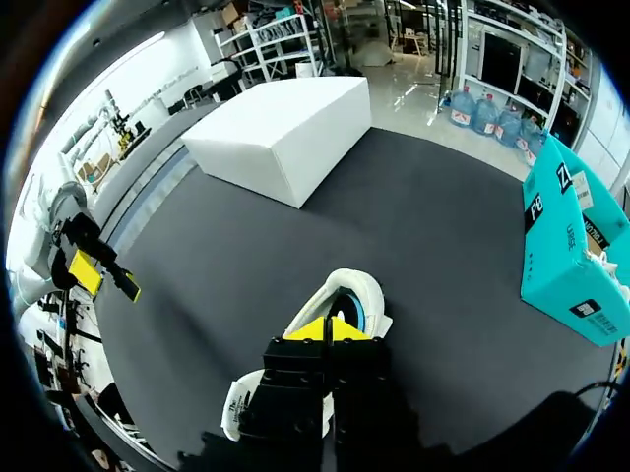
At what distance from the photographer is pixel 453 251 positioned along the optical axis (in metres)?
0.274

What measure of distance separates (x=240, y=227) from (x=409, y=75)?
170.21 inches

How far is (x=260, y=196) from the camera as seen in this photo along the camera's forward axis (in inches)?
15.66

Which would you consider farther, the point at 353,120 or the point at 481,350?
the point at 353,120

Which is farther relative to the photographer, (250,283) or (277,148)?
(250,283)

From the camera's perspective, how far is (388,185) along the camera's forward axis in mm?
356

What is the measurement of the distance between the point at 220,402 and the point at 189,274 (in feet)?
0.802

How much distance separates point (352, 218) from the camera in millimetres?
331

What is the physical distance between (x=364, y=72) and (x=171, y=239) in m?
4.345

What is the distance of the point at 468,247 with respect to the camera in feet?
0.888

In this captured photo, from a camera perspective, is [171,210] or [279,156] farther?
[171,210]

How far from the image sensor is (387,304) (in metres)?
0.256

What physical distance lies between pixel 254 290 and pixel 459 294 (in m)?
0.301

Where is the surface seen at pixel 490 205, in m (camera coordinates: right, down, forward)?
(0.305, -0.070, 0.299)

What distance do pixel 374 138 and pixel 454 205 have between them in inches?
9.70

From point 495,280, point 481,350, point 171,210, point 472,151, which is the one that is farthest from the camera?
point 472,151

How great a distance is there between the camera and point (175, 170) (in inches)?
23.01

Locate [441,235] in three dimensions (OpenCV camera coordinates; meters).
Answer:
(0.176, -0.010, 0.290)

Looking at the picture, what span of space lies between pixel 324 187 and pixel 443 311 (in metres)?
0.290

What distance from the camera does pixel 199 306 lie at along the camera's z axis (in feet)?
0.976

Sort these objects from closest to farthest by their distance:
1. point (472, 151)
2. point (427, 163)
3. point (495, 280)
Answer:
1. point (495, 280)
2. point (427, 163)
3. point (472, 151)

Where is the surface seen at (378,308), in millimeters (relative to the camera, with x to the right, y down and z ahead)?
(39, 52, 154)

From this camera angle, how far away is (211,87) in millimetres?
1994
